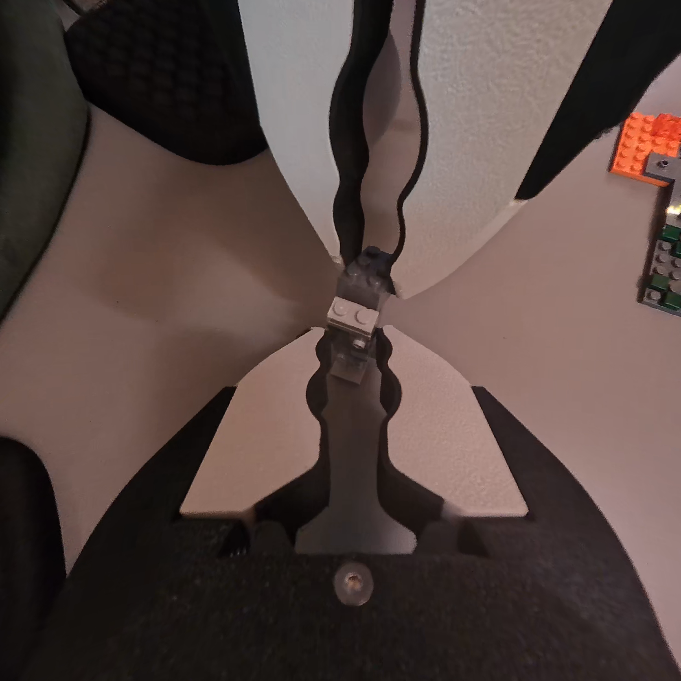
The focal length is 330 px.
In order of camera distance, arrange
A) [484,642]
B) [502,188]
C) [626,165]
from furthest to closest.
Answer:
[626,165] > [502,188] > [484,642]

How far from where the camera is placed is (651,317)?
0.167 m

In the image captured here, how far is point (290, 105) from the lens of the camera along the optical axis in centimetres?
8.0

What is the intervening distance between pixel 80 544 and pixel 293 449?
0.512 ft

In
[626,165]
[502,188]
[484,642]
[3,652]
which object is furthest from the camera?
[626,165]

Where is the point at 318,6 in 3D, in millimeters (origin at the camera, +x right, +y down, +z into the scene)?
(-4, -62, 64)

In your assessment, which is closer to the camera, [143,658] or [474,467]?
[143,658]

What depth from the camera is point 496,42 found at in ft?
0.176

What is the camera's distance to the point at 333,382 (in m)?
0.171

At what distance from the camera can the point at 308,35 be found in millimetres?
68

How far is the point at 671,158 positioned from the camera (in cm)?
18.9

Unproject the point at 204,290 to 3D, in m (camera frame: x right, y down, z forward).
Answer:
(-0.078, -0.028, 0.196)

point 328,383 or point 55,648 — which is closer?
point 55,648

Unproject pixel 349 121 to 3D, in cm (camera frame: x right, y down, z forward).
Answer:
(0.3, -5.4, 8.4)

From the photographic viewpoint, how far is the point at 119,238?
0.697ft

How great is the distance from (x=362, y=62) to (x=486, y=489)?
93 millimetres

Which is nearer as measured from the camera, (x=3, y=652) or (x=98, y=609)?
(x=98, y=609)

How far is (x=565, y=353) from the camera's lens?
165 mm

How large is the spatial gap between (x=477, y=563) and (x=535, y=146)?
0.241 ft

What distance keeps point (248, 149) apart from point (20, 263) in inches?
5.91

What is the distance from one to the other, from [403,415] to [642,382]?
15.4 centimetres

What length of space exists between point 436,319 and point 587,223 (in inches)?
4.25

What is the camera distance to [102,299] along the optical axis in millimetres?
199
